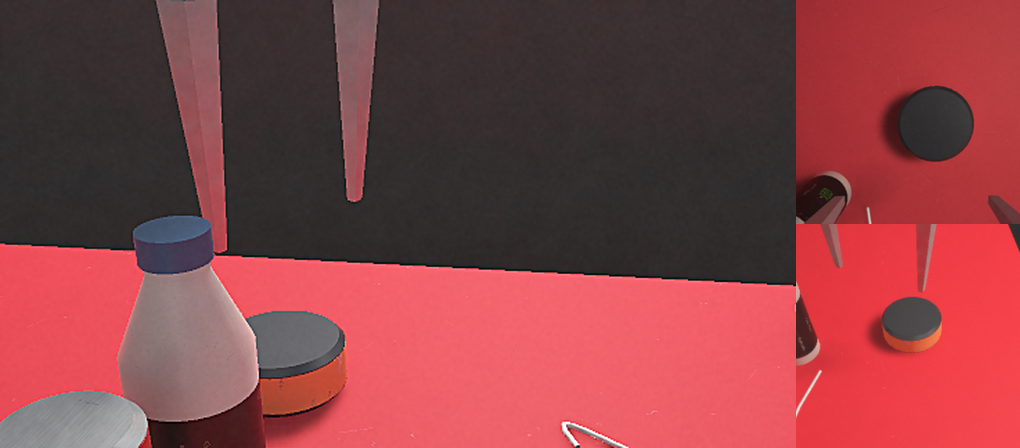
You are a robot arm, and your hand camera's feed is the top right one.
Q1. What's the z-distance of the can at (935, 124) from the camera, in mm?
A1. 246 mm

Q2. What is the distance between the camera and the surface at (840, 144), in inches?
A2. 11.4 in

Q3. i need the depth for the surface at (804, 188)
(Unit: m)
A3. 0.240 m

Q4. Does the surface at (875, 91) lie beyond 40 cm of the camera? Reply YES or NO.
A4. NO

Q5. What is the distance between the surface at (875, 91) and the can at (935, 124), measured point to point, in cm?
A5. 8.8 cm

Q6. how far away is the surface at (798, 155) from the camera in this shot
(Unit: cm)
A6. 29.5 cm

